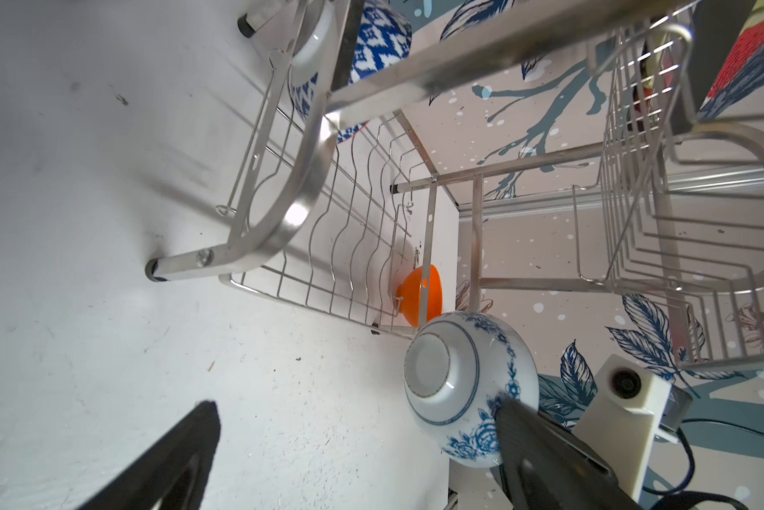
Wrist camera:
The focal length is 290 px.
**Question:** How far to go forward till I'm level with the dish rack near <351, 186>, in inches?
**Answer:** 13.2

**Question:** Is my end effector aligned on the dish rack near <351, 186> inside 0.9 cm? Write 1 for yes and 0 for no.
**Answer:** 0

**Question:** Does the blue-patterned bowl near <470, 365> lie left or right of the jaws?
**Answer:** right

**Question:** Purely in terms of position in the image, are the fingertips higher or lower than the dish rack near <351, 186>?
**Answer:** lower

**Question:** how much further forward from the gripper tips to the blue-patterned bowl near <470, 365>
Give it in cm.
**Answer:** 8.9

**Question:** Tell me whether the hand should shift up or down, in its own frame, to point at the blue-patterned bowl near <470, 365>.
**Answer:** down

